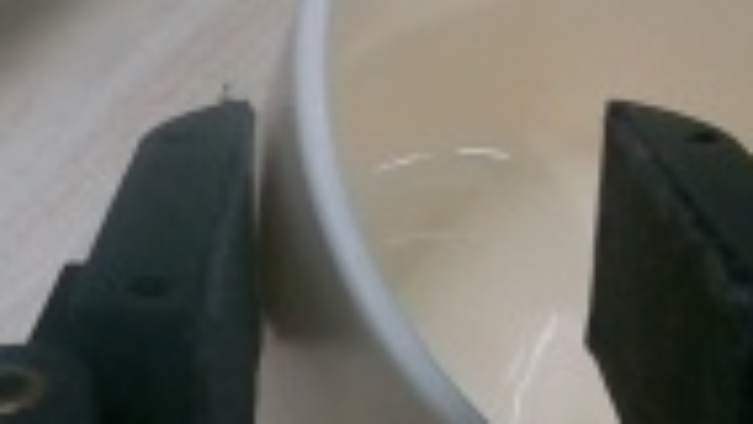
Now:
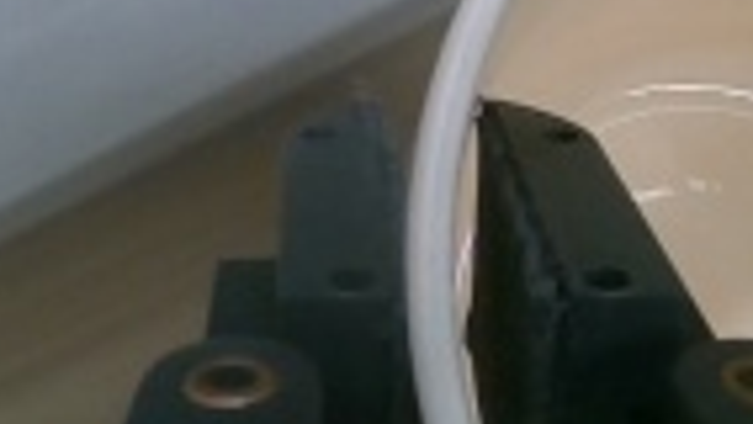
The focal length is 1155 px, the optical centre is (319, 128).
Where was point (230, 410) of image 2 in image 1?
on the gripper
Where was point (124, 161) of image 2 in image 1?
out of view
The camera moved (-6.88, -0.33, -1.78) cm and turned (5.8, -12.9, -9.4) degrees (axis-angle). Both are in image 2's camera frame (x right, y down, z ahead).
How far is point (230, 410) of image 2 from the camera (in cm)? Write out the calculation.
Match in image 1: it moves with the camera, so can't triangulate
Depth ~ 7.0 cm
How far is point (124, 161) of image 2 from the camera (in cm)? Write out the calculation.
Match in image 1: out of view, so can't triangulate
Depth ~ 19.0 cm
